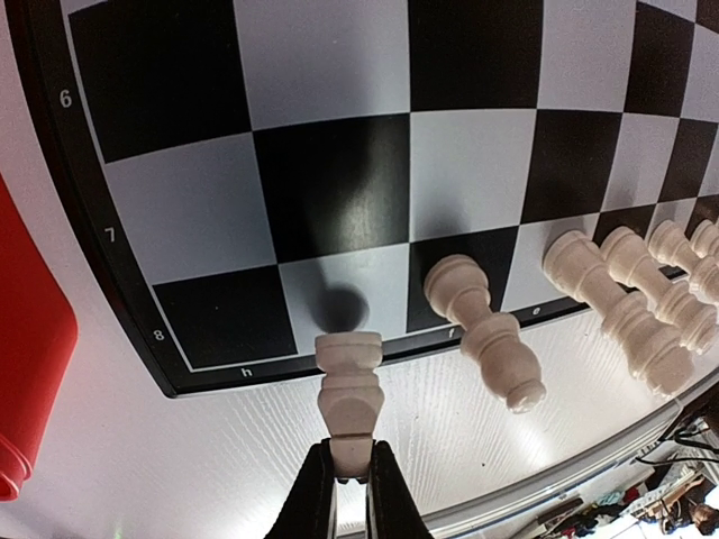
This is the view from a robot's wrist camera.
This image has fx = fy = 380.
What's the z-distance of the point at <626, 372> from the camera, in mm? The camera is 213 millimeters from the point at <626, 372>.
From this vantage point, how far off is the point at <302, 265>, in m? 0.089 meters, roughly.
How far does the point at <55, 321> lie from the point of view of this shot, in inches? 3.5 inches, roughly.
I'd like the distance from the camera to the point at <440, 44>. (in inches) About 2.6 inches.
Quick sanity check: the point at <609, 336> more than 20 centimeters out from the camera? no
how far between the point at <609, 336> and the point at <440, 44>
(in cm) Around 8.0 centimeters, point to point.
